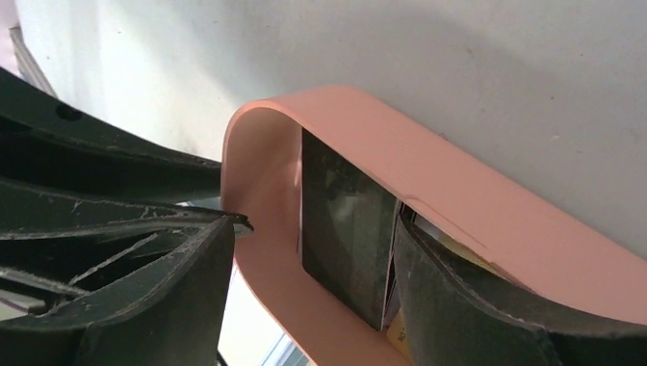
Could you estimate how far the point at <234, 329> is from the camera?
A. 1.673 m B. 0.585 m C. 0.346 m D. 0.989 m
C. 0.346 m
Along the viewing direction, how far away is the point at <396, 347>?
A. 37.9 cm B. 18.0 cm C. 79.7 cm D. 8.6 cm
B. 18.0 cm
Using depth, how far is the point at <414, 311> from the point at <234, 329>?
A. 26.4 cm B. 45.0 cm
A. 26.4 cm
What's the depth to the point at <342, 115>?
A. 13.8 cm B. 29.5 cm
A. 13.8 cm
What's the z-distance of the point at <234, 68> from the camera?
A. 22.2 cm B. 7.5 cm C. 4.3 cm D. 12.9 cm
A. 22.2 cm
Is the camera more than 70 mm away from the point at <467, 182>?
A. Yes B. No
A. Yes
